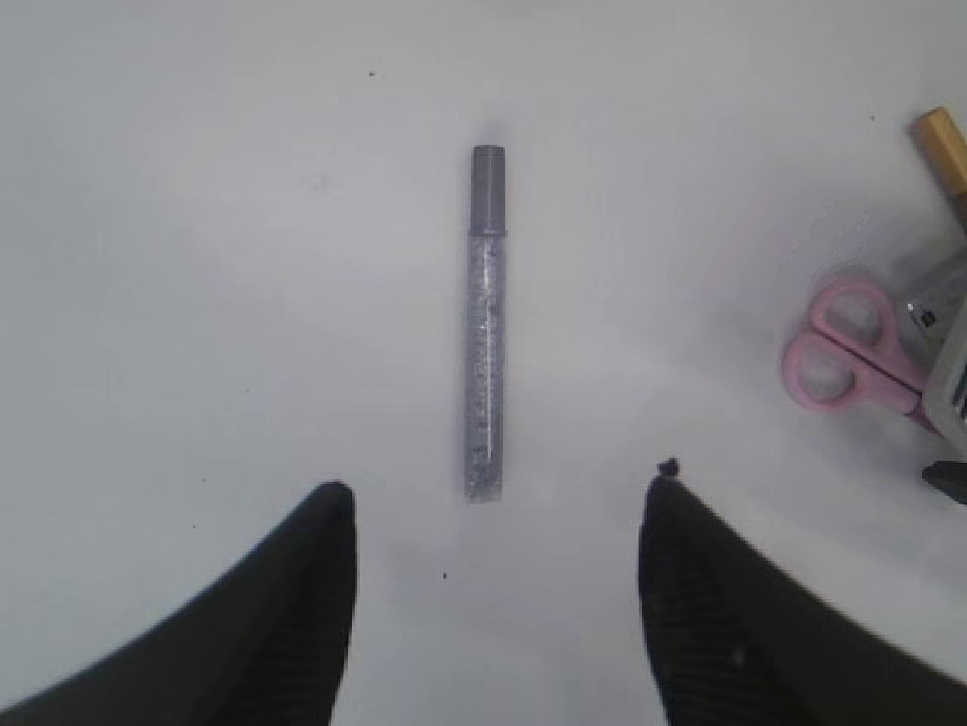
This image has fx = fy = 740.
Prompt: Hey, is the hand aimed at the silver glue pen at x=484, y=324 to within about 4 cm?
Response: Yep.

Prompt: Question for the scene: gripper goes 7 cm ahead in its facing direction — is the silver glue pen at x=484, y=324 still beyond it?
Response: Yep.

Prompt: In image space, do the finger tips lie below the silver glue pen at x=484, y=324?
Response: Yep.

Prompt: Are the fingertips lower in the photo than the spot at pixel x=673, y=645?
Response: Nope.

